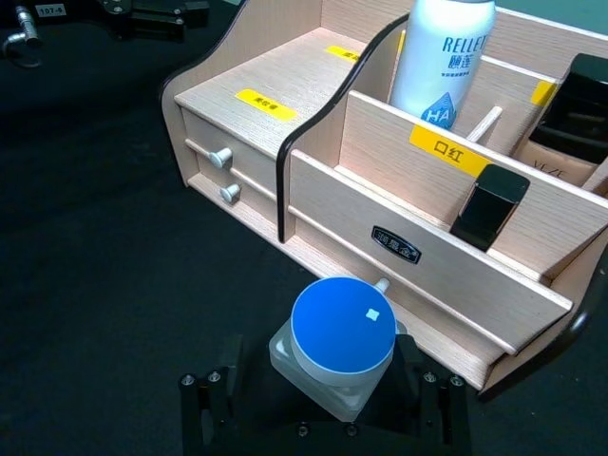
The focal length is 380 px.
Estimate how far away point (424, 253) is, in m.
0.195
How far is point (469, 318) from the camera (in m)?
0.202
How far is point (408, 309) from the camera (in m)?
0.244
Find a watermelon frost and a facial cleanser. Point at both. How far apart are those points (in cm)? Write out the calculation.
Watermelon frost: at (339, 341), depth ≈ 18.2 cm
Facial cleanser: at (441, 63), depth ≈ 19.9 cm
Difference in the image plane ≈ 15.4 cm
Depth difference = 19.9 − 18.2 = 1.7 cm
Total distance = √(difference in the image plane² + depth difference²) = √(15.4² + 1.7²) = 15.5 cm
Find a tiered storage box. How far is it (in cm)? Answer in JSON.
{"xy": [286, 86], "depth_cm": 28.1}
